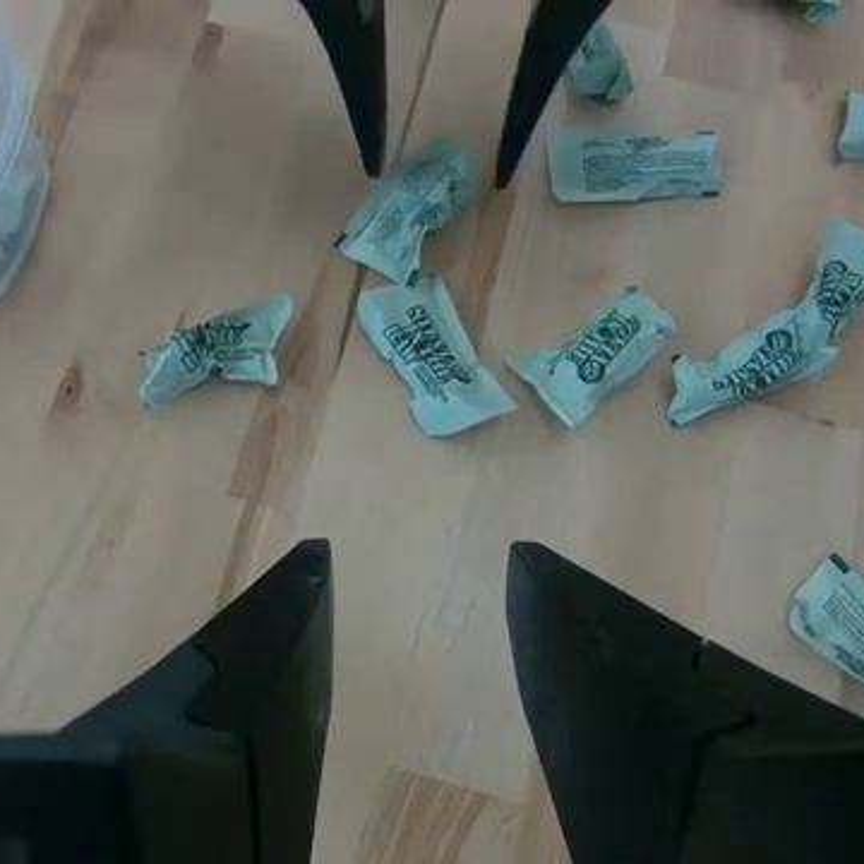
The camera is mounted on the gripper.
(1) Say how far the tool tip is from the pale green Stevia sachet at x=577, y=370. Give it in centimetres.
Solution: 15.7 cm
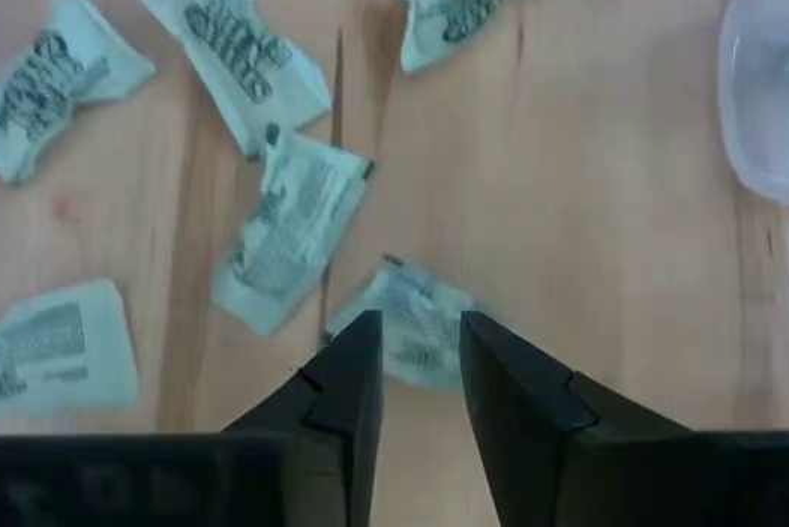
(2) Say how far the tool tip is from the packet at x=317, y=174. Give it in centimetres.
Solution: 5.8 cm
